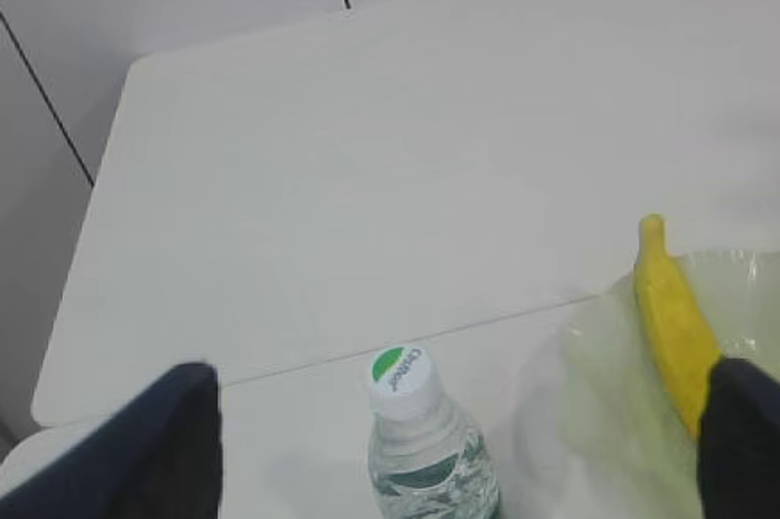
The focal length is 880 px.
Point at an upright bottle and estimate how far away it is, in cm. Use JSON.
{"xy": [438, 486], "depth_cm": 40.5}
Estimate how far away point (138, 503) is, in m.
0.09
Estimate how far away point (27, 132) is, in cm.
114.9
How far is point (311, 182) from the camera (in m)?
0.83
